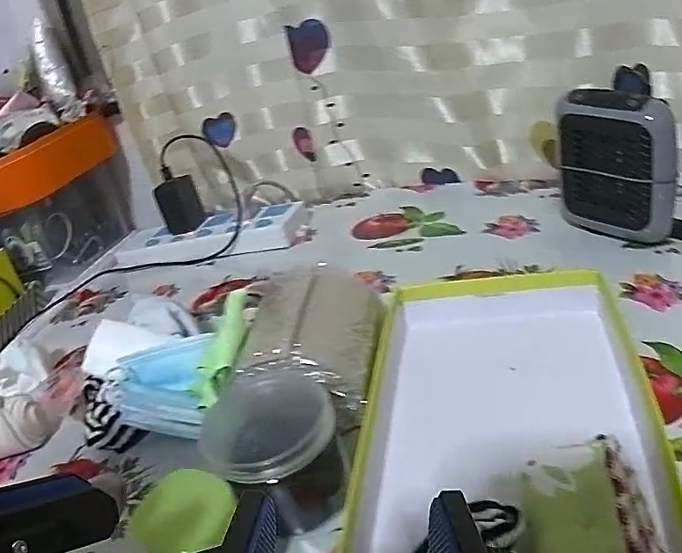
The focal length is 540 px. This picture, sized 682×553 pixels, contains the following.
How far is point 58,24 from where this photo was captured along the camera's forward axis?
71.8 centimetres

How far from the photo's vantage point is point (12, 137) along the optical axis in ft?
2.099

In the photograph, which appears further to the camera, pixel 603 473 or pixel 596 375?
pixel 596 375

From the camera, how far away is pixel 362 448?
26.3 centimetres

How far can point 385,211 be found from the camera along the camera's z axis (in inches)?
24.88

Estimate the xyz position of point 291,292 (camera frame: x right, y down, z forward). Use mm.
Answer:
(-32, 10, 358)

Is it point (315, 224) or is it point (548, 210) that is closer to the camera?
point (548, 210)

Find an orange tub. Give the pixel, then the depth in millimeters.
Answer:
(34, 169), 640 millimeters

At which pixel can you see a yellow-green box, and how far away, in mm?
(512,382), 321 mm

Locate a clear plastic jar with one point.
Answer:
(275, 435)

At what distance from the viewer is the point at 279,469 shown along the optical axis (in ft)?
0.776

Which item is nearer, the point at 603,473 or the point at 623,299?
the point at 603,473

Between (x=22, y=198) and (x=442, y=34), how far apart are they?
57.1cm

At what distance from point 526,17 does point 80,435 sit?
591 mm

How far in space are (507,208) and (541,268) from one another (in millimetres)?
144

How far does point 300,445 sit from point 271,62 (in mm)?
521

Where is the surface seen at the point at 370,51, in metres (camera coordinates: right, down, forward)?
(0.031, -0.256, 0.574)

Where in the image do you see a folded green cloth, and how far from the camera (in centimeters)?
(584,547), 17.8 centimeters

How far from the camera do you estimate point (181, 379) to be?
374 millimetres

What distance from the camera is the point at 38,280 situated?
2.415 ft

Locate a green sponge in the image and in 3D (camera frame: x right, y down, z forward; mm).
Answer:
(184, 516), at (-70, 104, 214)

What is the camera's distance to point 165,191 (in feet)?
2.100
